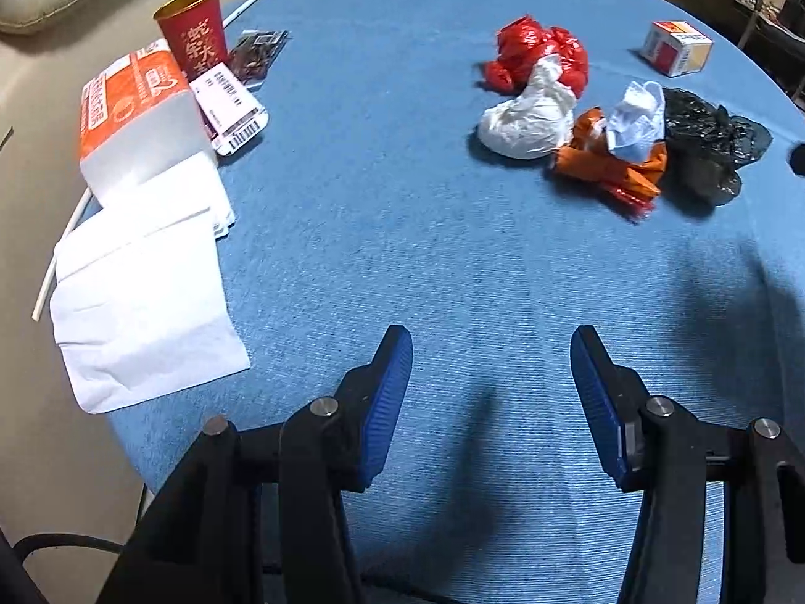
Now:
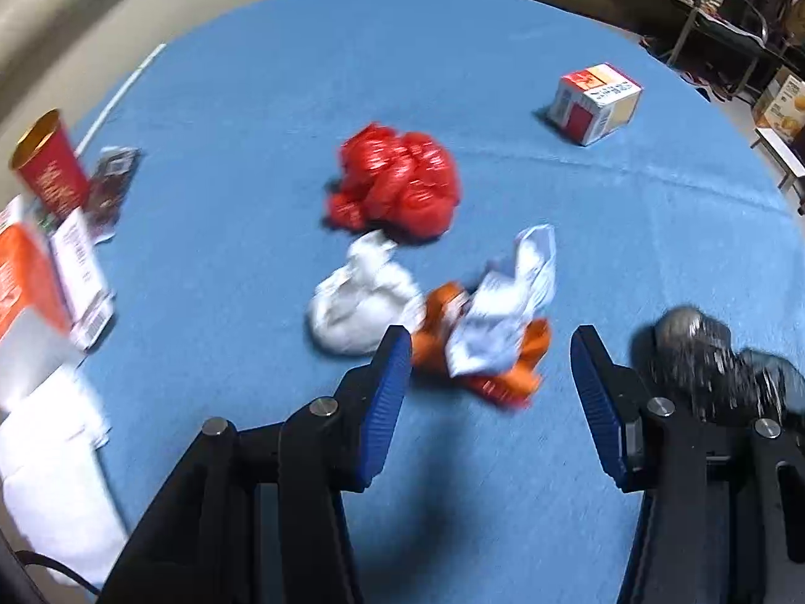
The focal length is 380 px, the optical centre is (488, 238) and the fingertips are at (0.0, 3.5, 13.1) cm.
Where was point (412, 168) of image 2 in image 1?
[558, 47]
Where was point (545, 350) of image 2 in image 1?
[662, 170]
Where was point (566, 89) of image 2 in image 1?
[656, 31]
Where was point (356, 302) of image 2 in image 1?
[534, 101]
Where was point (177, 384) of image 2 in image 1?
[326, 183]
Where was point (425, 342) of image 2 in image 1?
[572, 153]
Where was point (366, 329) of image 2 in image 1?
[540, 122]
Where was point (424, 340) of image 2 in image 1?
[572, 151]
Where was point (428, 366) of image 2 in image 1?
[574, 171]
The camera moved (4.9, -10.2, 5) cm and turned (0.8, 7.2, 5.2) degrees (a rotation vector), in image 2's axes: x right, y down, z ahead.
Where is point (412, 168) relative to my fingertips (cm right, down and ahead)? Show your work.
Same point in image 1: (558, 47)
Lens distortion: too large to triangulate
Depth ~ 21.2 cm
Right of the camera = (x - centre x) * depth / focal length = (412 - 488) * 21.2 / 380 = -4.2 cm
Down from the camera = (y - centre y) * depth / focal length = (168 - 238) * 21.2 / 380 = -3.9 cm
From the fingertips = (right, down, depth) - fingertips = (-4.2, -3.9, 21.2) - (0.0, 3.5, 13.1) = (-4.2, -7.4, 8.1) cm
Between the fingers? no
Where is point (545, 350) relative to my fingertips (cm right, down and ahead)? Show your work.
Same point in image 1: (662, 170)
Lens distortion: too large to triangulate
Depth ~ 18.1 cm
Right of the camera ~ 2.8 cm
Down from the camera ~ 5.5 cm
From the fingertips = (right, down, depth) - fingertips = (2.8, 5.5, 18.1) - (0.0, 3.5, 13.1) = (2.8, 2.0, 5.0) cm
Between the fingers? no
